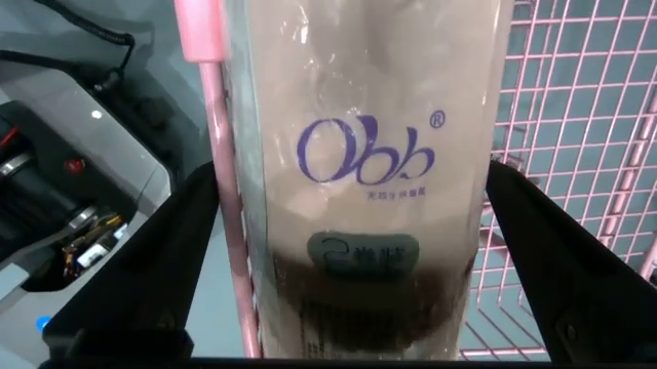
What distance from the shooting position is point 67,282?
0.706 m

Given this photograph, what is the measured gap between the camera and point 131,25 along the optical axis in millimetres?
710

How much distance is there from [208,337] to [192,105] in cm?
69.5

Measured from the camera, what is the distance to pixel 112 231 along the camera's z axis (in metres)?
0.755

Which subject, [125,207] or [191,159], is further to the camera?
[191,159]

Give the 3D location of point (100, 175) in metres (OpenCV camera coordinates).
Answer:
(-0.417, -0.019, 0.611)

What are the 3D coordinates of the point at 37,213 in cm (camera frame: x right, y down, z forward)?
(-57.5, 5.4, 66.2)

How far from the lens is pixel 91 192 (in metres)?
0.624

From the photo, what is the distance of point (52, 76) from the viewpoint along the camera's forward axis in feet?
1.792

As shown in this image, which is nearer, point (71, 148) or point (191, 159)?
point (71, 148)

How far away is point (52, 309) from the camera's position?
0.687 m

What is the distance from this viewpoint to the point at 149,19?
709mm

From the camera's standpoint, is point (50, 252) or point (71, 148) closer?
point (71, 148)

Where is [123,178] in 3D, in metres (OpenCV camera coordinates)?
(-0.377, -0.014, 0.617)

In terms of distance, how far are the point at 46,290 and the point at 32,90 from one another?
1.341ft

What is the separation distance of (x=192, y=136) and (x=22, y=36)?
0.381 meters

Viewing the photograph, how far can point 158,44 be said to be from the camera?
28.57 inches

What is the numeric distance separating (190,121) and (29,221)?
0.370 meters

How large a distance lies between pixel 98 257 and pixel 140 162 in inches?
10.68

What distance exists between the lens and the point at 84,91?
0.562 metres

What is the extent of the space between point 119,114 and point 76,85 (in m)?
0.076
